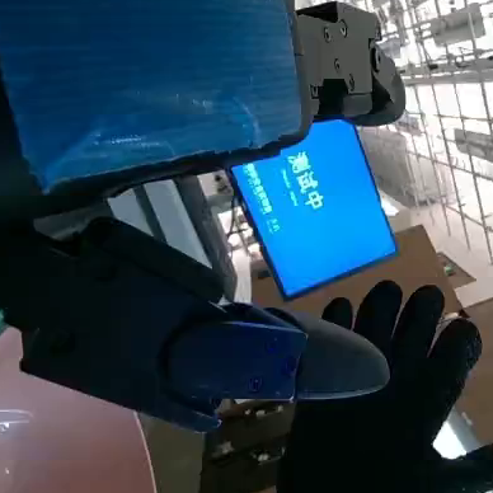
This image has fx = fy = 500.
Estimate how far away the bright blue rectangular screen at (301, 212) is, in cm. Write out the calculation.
Real span ≈ 34.6 cm
Edges: (254, 233), (374, 180)
Span in pixels = √((374 − 254)² + (233 − 180)²) = 131 px
Distance = focal length × real span / span in pixels = 500 × 34.6 / 131 = 132.1 cm
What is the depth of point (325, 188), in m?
1.30
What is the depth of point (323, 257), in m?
1.33
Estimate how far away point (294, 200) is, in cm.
128.1
